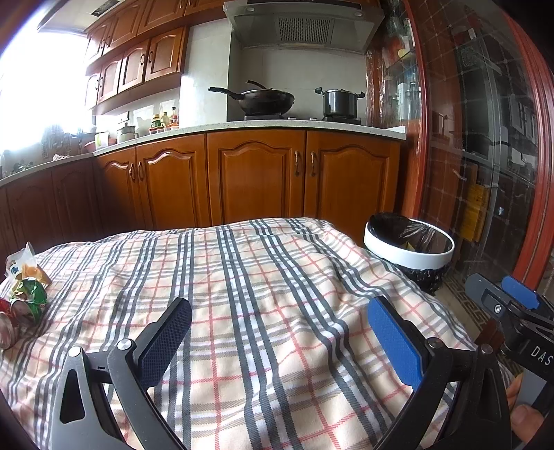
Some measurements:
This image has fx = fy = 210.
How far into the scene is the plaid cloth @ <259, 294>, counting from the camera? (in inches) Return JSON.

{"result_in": 9.7}

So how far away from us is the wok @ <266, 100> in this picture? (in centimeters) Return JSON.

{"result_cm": 88.9}

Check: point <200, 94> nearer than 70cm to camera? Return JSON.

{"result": false}

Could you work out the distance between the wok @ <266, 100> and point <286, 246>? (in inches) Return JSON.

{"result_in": 33.6}

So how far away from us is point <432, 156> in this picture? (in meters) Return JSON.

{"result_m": 0.720}

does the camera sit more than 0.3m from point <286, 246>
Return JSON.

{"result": true}

